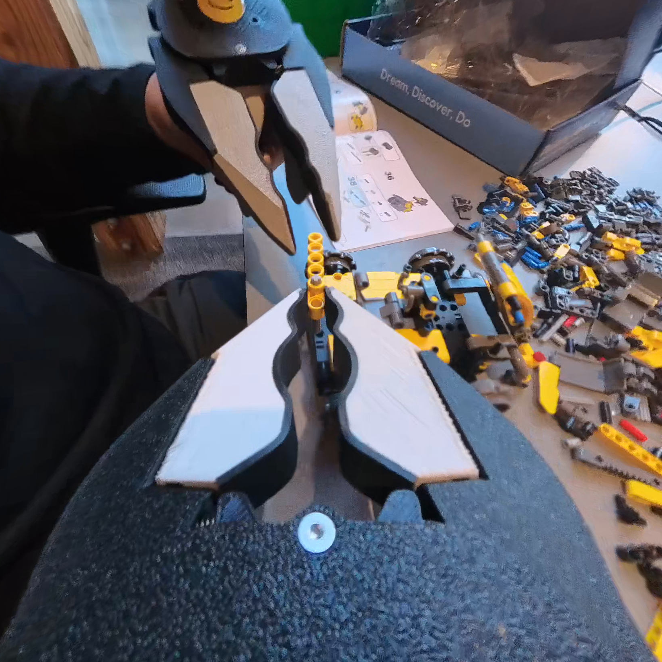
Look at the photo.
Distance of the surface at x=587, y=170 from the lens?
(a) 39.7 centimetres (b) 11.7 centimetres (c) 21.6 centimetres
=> a
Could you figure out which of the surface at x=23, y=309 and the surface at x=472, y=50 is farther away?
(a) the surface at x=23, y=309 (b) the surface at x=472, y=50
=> b
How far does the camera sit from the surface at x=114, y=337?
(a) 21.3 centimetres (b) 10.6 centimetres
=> a
